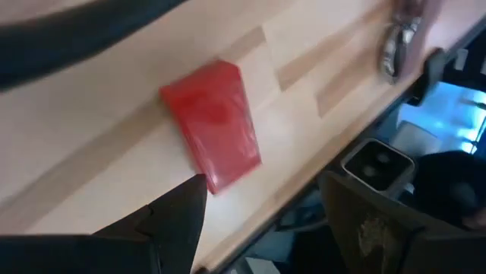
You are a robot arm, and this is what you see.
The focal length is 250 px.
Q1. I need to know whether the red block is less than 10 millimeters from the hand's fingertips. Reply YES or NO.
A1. NO

